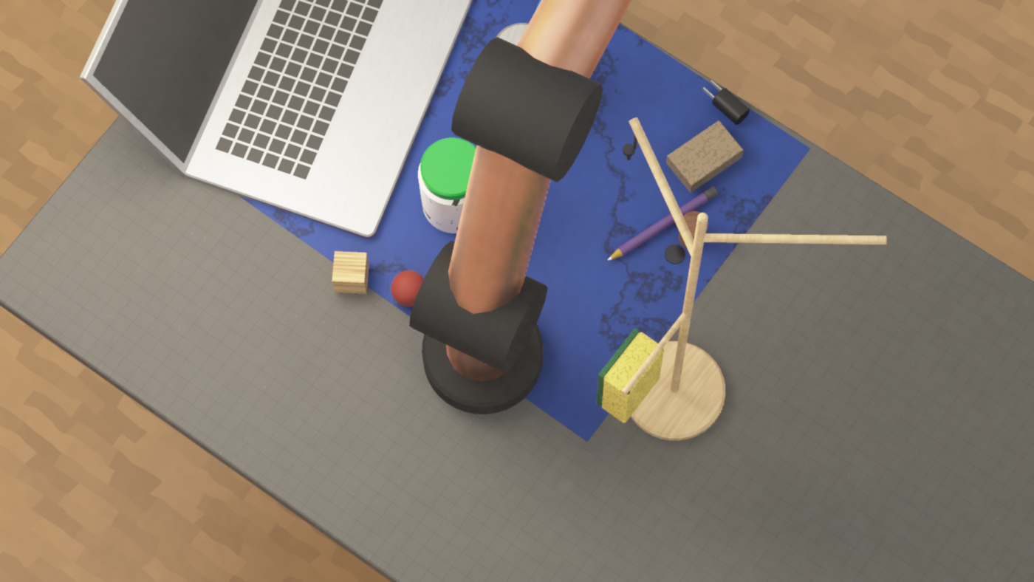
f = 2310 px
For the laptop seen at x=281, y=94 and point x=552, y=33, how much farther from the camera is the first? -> That's about 47cm.
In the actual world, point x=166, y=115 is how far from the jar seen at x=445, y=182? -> ~33cm
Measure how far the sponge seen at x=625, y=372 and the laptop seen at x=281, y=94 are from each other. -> roughly 62cm
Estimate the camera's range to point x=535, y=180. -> Looks like 219cm.
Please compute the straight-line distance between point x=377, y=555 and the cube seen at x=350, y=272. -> Approximately 31cm.
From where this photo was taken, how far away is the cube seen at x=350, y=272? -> It's about 254cm away.
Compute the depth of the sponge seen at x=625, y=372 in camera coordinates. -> Looks like 226cm.
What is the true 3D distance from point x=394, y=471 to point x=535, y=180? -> Estimated: 45cm.
